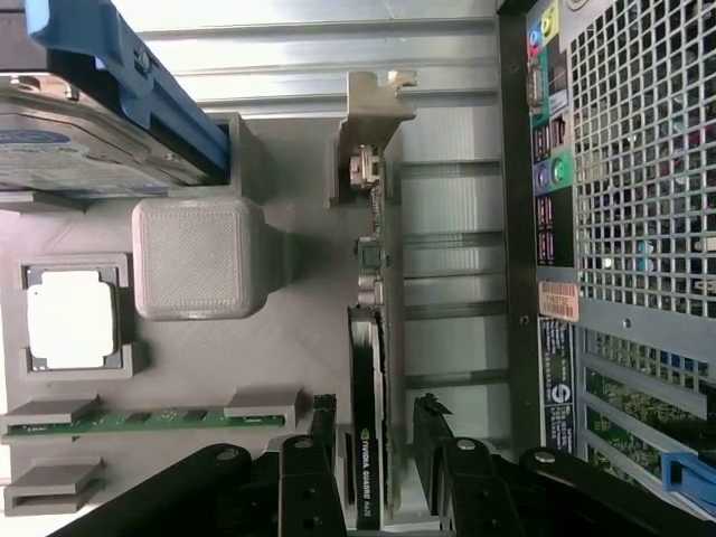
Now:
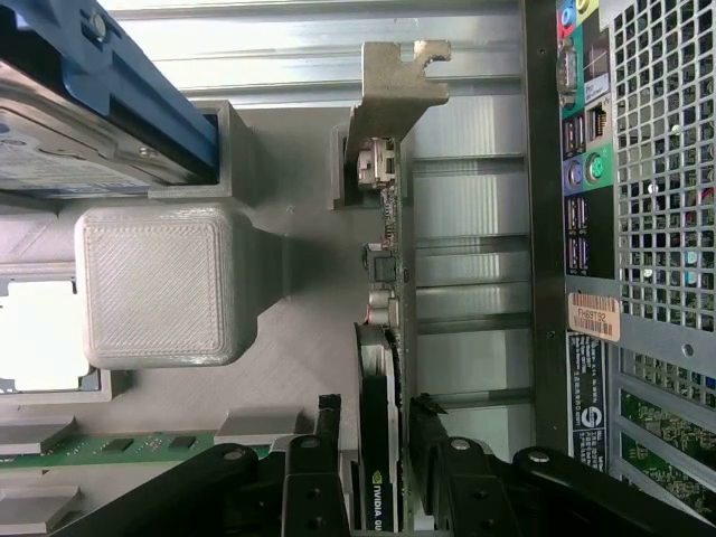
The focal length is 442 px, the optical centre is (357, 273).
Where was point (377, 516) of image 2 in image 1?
[365, 467]
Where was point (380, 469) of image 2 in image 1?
[368, 427]
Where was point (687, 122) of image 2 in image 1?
[623, 132]
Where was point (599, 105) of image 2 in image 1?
[560, 116]
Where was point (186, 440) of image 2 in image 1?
[198, 413]
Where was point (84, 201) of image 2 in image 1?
[108, 200]
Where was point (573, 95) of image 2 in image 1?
[540, 107]
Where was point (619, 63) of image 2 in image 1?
[574, 80]
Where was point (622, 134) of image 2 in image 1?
[578, 142]
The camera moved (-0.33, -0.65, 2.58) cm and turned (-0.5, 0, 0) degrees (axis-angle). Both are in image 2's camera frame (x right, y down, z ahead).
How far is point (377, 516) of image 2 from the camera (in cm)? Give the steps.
Same point in image 1: (365, 467)
Lens distortion: small
With the camera's turn undone = (365, 467) rotated by (0.5, 0, 0) degrees = (365, 462)
Parallax in y = 462 - 516 = -54 px
Pixels from centre = 462 - 273 = 189 px
Depth = (focal length · move down - pixels from centre · move ahead) / parallax = (442 · (-0.65) - 189 · 2.58) / (-54) = (-287.3 - 487.62) / (-54) = -774.92 / (-54) = 14.4 cm
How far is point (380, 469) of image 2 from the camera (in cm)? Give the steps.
Same point in image 1: (368, 427)
Lens distortion: small
With the camera's turn undone = (368, 427) rotated by (0.5, 0, 0) degrees = (368, 423)
Parallax in y = 423 - 469 = -46 px
Pixels from centre = 423 - 273 = 150 px
Depth = (focal length · move down - pixels from centre · move ahead) / parallax = (442 · (-0.65) - 150 · 2.58) / (-46) = (-287.3 - 387) / (-46) = -674.3 / (-46) = 14.7 cm
